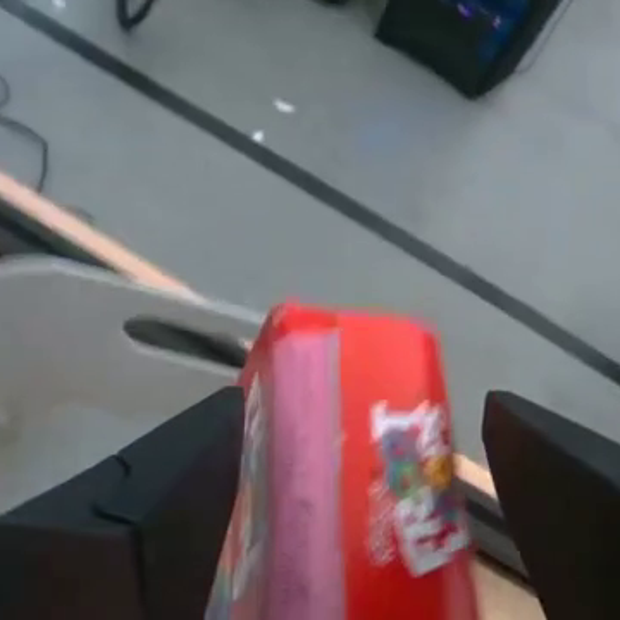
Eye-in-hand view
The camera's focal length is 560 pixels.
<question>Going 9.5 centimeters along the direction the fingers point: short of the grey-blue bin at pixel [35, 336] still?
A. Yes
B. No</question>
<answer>B. No</answer>
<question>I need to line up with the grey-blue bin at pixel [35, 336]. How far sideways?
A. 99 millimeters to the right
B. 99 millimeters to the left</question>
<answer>B. 99 millimeters to the left</answer>
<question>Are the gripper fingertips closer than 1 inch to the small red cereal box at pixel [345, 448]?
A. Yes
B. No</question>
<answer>A. Yes</answer>
